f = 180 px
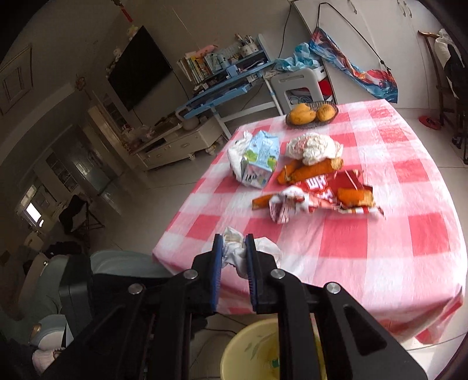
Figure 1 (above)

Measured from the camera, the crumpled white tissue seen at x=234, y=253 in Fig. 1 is 112 mm away.
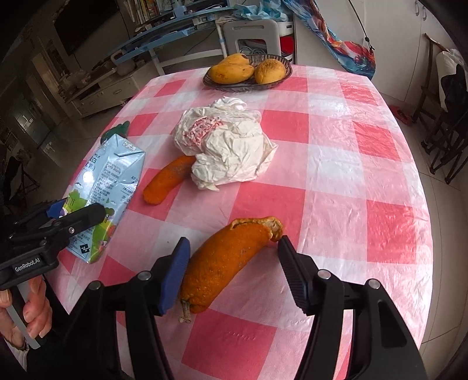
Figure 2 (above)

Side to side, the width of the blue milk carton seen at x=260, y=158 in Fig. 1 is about 58 mm.
